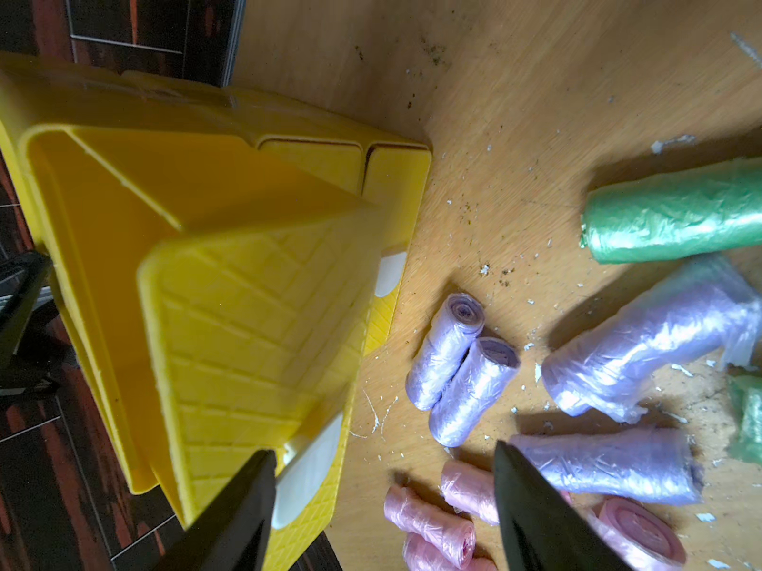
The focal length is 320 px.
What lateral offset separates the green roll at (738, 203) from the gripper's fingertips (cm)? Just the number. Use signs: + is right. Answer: +14.9
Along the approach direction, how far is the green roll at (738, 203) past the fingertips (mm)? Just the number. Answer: 71
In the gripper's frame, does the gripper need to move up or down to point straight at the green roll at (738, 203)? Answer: up
